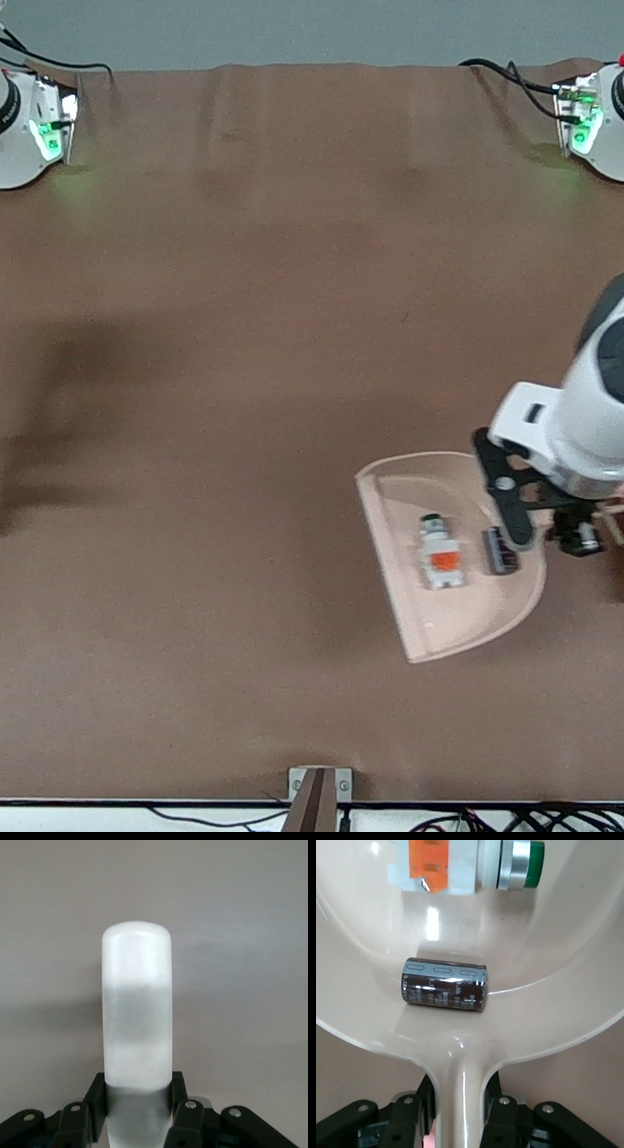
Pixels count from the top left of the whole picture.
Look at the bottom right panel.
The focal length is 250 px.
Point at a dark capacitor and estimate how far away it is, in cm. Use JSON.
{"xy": [445, 983], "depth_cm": 16.0}
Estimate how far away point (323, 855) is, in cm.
15.5
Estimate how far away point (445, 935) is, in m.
0.174
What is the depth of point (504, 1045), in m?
0.150
